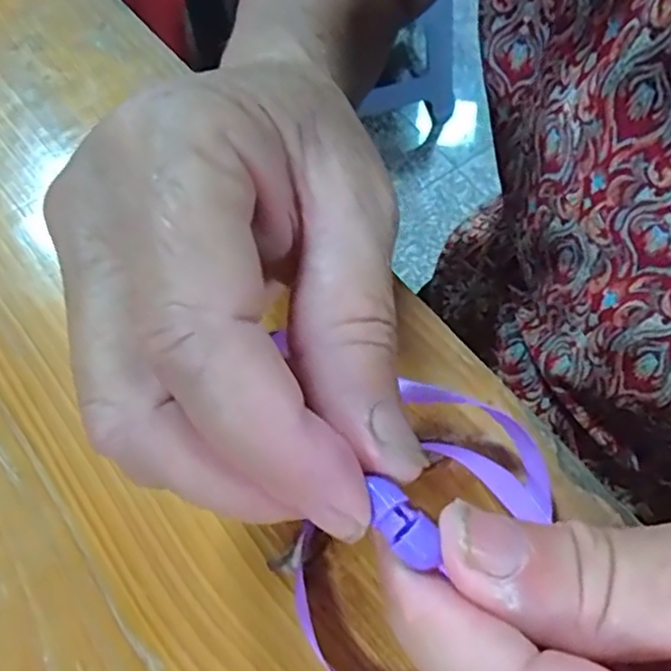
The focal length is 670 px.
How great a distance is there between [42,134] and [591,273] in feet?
0.793

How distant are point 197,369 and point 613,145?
204 millimetres

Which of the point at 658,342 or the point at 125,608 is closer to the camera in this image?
the point at 125,608

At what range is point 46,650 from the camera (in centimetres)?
19.4

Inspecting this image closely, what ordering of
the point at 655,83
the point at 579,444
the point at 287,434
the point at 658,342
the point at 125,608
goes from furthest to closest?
1. the point at 579,444
2. the point at 658,342
3. the point at 655,83
4. the point at 125,608
5. the point at 287,434

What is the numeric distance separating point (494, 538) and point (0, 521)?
165mm

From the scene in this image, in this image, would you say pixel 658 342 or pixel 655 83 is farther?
pixel 658 342

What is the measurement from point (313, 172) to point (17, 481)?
0.489ft

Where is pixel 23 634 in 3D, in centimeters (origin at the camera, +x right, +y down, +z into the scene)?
(-9.2, 8.8, 19.6)

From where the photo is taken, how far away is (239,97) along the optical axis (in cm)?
12.5

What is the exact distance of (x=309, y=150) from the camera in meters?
0.137

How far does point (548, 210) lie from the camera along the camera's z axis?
0.973 feet

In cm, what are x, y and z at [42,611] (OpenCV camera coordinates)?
(-8.7, 8.2, 19.8)

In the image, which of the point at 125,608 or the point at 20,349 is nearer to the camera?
the point at 125,608

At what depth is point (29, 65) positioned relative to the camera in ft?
0.976

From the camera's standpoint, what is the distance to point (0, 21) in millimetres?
307

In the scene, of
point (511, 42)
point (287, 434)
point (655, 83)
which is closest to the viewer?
point (287, 434)

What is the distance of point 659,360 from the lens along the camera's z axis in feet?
0.883

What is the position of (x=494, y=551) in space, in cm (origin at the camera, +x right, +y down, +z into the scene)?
(2.7, 3.7, 11.4)

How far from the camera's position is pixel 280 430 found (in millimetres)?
106

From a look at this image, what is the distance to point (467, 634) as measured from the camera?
0.354ft

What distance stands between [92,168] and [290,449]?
64 millimetres

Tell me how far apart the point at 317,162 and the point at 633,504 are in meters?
0.263
